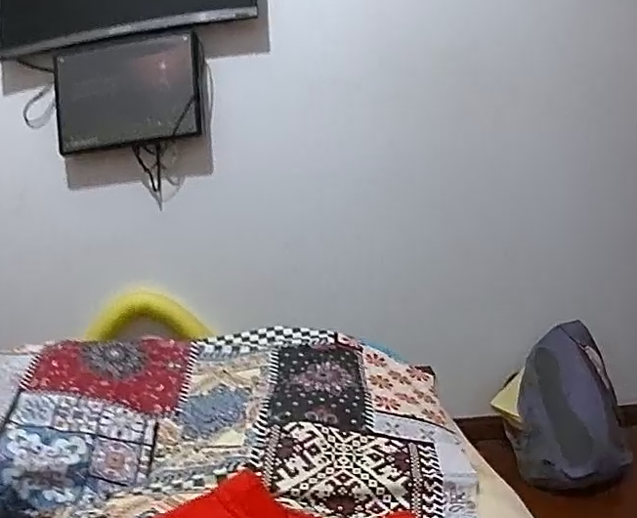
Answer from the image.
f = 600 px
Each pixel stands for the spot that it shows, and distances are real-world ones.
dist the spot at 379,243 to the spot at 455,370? 46 cm.
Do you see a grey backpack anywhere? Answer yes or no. Yes.
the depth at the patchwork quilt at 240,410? 82 cm.
